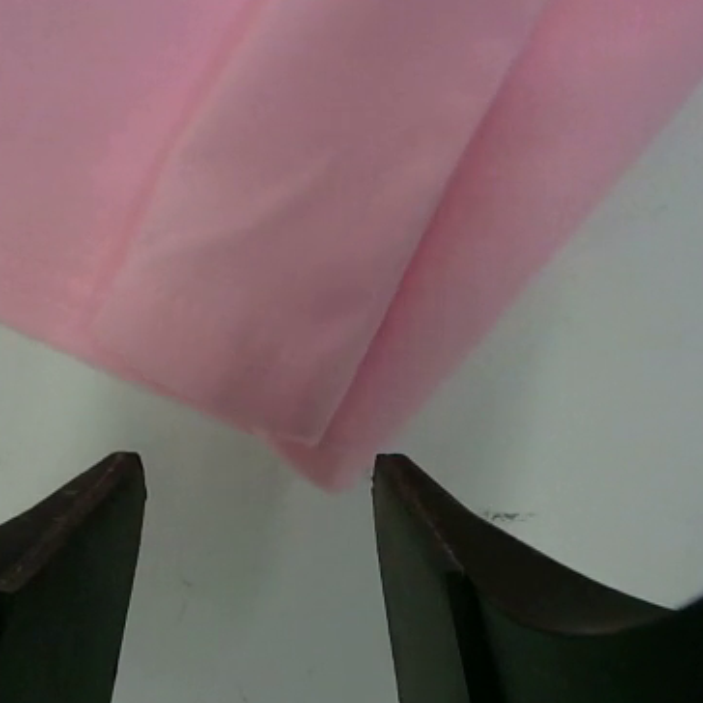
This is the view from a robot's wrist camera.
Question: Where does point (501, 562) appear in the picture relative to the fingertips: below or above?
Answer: Below.

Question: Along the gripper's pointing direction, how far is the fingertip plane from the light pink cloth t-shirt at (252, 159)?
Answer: Roughly 58 mm.

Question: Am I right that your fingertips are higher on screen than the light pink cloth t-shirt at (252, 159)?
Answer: No.

